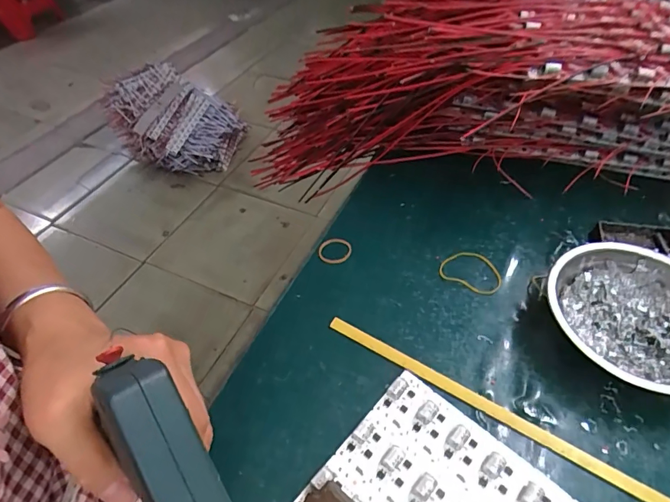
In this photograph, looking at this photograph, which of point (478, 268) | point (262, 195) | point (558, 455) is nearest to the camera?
point (558, 455)

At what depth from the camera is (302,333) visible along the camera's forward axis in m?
0.35

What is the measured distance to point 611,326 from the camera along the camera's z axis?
0.34 m

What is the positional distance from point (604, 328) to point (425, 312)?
0.14 meters

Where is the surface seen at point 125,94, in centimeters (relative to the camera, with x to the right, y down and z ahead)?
(-79.1, -59.0, 161.7)

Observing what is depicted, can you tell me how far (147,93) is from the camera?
1.62 m

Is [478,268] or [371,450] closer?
[371,450]

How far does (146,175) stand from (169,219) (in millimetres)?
280

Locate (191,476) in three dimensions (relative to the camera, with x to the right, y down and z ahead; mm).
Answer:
(-59, 93, 176)

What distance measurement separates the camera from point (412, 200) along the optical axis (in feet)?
1.49

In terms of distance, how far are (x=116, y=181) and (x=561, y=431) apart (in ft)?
6.03

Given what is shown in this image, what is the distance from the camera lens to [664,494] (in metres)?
0.27

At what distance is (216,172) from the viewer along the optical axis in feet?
5.59

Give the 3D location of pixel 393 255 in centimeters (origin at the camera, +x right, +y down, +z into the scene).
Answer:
(5.5, 0.4, 40.1)

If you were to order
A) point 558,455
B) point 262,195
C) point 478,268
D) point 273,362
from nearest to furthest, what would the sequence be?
point 558,455 < point 273,362 < point 478,268 < point 262,195

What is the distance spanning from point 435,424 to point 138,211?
1.58m

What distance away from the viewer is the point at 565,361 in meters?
0.33

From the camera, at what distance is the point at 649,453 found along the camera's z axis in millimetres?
287

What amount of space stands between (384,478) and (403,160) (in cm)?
33.3

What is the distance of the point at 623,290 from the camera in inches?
14.19

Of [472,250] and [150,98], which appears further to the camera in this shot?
[150,98]

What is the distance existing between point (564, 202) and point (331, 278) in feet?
0.86
